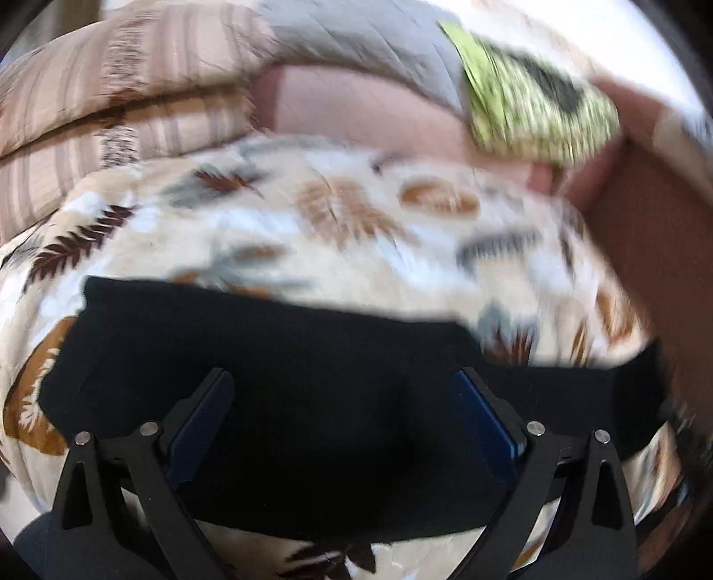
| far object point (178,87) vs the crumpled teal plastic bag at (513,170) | not visible |
| closer to viewer point (297,200) vs the green patterned pillow at (534,103) | point (297,200) |
| point (572,358) camera range | 0.196 metres |
| camera depth of the leaf-patterned blanket at (338,222) | 0.289 metres |
